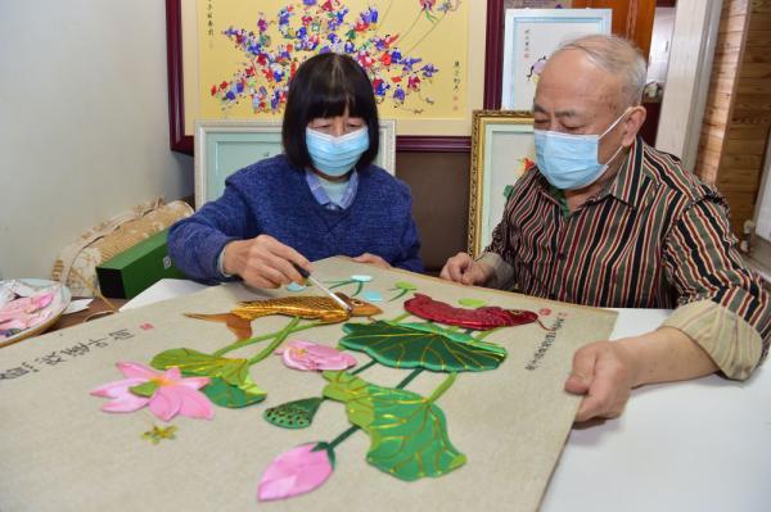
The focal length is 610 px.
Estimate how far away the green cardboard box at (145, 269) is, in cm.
149.5
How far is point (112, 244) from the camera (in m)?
1.592
